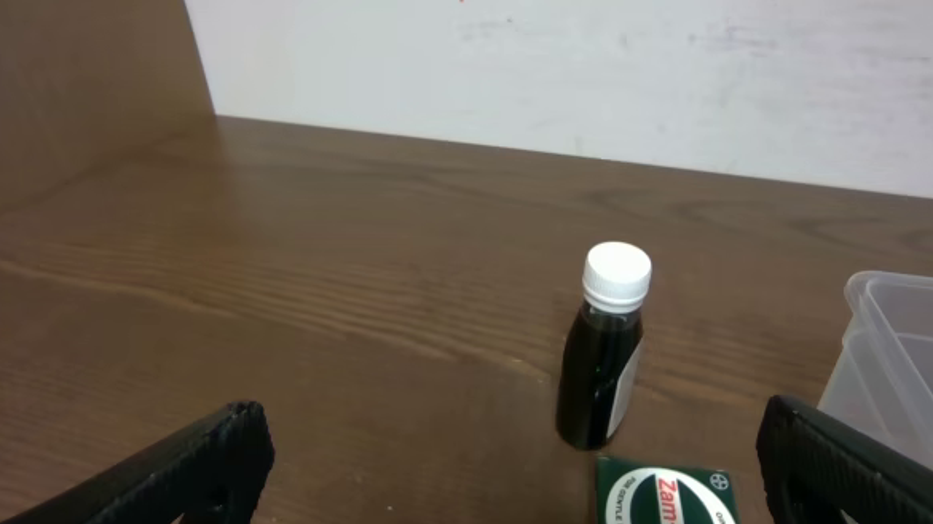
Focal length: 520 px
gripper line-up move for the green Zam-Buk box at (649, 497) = Right 2.6 inches / down 5.1 inches.
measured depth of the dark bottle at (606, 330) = 9.5 inches.
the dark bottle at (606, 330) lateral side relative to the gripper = Right.
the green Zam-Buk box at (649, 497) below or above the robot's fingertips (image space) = Below.
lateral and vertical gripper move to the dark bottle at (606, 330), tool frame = Right 1.9 inches / down 2.8 inches.
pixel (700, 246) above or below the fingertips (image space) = Above.
